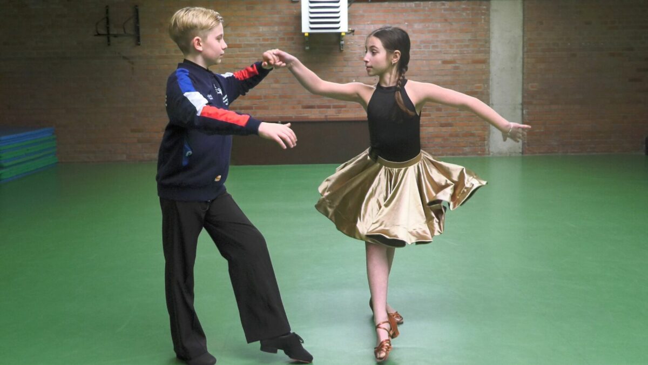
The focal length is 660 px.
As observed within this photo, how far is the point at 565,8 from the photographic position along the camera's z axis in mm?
9844

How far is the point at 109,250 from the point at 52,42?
6.17 meters

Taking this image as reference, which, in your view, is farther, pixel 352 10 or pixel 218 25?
pixel 352 10

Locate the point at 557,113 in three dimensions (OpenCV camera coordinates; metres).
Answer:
(3.55, -1.04, 10.08)

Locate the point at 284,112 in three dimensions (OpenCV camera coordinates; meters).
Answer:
(-0.59, -1.05, 9.95)

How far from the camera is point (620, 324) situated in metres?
3.14

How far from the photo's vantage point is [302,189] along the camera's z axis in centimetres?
738

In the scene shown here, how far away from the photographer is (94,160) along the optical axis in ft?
33.0

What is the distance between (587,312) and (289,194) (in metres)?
4.16

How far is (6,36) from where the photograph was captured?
386 inches

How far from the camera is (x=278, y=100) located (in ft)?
32.6

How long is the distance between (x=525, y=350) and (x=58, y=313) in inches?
90.9

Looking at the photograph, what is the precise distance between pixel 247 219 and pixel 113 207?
396cm

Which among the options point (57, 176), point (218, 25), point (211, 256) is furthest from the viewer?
point (57, 176)

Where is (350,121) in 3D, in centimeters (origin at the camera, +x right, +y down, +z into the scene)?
(39, -89, 976)

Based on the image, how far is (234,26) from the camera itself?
385 inches

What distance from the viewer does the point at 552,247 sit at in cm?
464

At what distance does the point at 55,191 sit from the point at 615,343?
6266mm

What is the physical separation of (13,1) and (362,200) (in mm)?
8591

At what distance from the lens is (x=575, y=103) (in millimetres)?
10047

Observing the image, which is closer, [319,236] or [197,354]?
[197,354]

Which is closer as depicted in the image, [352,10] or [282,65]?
[282,65]

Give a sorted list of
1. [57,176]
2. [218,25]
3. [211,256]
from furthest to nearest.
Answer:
[57,176]
[211,256]
[218,25]
